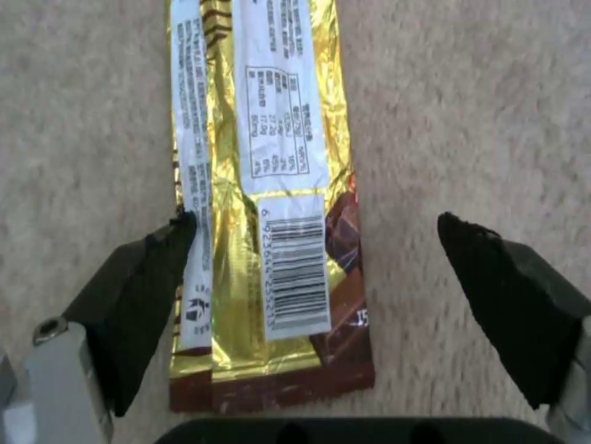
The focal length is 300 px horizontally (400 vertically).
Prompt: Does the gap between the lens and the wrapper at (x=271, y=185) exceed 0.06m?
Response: Yes.

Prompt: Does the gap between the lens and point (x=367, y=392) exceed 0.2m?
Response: No.

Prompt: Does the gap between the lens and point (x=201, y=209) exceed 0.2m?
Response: No.

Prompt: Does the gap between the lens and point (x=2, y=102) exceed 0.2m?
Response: No.

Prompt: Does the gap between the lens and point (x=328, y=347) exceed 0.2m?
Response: No.

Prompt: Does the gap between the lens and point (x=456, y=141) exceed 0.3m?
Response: No.

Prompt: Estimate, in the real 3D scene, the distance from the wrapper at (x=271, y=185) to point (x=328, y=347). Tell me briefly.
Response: About 0.056m apart.

